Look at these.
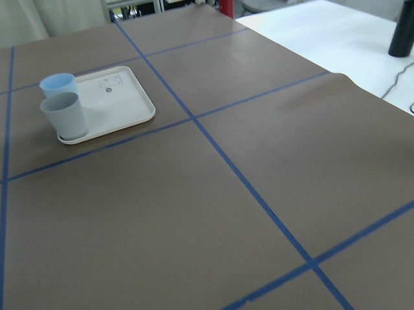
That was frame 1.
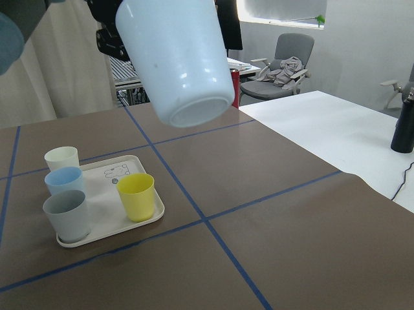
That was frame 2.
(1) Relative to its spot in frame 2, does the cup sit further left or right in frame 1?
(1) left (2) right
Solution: (1)
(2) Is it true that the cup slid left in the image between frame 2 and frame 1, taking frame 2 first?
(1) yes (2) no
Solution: (1)
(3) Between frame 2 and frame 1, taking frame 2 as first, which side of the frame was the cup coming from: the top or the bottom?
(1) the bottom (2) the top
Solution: (1)
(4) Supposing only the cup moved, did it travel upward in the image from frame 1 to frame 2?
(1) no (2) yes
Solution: (1)
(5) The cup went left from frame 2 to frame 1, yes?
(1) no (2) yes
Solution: (2)
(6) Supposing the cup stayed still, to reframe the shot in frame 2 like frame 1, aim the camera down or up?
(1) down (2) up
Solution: (1)
